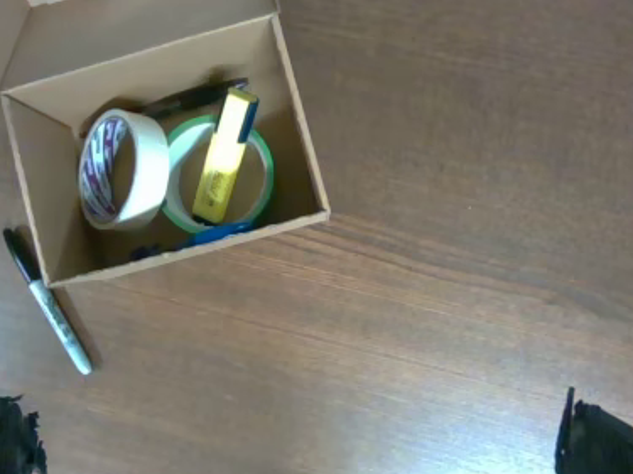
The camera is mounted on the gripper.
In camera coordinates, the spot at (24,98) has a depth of 368 millimetres.
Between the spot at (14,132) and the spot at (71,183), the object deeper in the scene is the spot at (71,183).
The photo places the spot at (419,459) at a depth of 444 millimetres.
